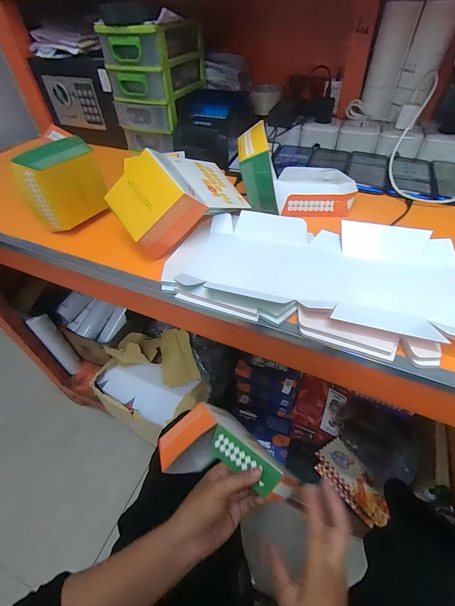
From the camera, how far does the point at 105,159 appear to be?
45.6 centimetres

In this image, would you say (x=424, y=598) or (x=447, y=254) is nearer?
(x=447, y=254)

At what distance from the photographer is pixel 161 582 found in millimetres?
290

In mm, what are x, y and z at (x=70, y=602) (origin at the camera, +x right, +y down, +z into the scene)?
(-153, 293, 280)

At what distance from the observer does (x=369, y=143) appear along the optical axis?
616 mm

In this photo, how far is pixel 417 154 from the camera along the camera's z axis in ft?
1.951

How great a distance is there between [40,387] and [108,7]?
1.276 meters

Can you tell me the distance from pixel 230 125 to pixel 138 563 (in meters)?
0.706

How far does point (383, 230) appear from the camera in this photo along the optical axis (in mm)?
376

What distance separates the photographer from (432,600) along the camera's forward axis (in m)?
0.391

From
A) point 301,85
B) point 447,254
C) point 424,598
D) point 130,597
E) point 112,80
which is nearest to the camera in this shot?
point 130,597

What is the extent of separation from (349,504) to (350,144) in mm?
879

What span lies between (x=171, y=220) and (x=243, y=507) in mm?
369

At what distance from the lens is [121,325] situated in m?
1.016

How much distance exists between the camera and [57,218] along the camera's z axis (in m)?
0.432

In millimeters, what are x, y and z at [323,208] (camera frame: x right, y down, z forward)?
(156, -154, 463)

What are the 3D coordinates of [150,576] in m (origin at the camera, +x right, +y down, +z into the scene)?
(-0.077, 0.275, 0.287)

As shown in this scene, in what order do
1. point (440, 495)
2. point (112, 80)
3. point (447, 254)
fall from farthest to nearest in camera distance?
point (440, 495) → point (112, 80) → point (447, 254)

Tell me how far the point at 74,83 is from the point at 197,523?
2.880 ft

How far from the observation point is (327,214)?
463mm

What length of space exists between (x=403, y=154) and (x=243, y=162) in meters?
0.405

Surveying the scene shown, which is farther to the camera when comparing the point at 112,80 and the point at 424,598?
the point at 112,80

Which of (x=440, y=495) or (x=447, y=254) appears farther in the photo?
(x=440, y=495)
